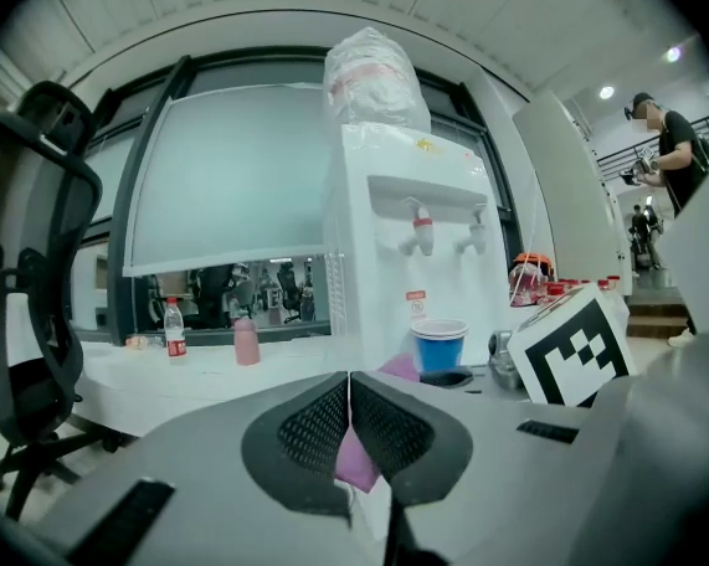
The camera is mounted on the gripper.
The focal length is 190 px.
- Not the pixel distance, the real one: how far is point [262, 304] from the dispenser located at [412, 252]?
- 81.9 centimeters
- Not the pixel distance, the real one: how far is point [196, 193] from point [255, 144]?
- 40.7 centimeters
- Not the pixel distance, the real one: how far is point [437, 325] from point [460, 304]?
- 8.1 centimeters
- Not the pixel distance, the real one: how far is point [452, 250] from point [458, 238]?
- 2.7 centimeters
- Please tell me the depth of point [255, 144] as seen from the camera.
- 80.4 centimeters
